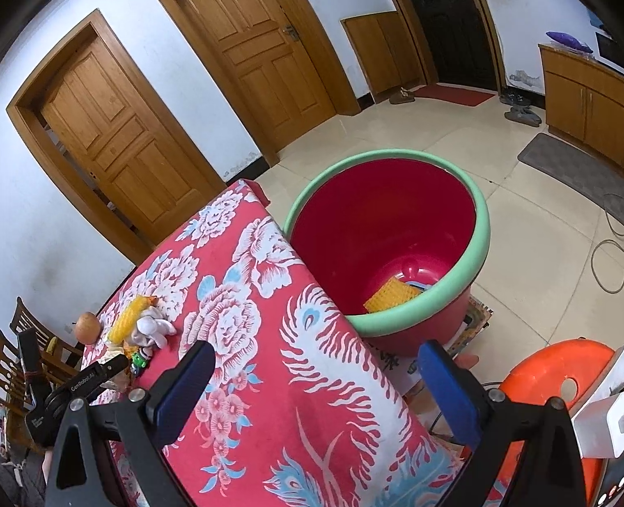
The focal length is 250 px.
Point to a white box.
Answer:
(606, 421)

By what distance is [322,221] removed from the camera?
36.3cm

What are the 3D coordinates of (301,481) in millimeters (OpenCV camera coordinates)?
(-7, 143, 110)

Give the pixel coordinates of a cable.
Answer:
[614, 248]

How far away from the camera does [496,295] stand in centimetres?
60.1

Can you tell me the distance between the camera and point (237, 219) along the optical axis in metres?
0.36

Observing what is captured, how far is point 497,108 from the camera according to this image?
1259 mm

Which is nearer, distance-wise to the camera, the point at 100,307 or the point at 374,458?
the point at 374,458

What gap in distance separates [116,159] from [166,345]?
6.667ft

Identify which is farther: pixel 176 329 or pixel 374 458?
pixel 176 329

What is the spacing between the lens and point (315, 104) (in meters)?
2.02

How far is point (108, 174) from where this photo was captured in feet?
4.88

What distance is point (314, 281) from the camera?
0.718ft

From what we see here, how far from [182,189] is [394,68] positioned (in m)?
2.21

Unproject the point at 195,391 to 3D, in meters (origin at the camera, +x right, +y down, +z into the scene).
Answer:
(-0.047, 0.054, 0.082)

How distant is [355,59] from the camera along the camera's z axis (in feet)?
5.54

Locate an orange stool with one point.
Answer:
(561, 380)

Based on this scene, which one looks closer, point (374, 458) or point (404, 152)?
point (374, 458)

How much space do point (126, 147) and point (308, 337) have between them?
212.1 cm

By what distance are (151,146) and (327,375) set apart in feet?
6.81
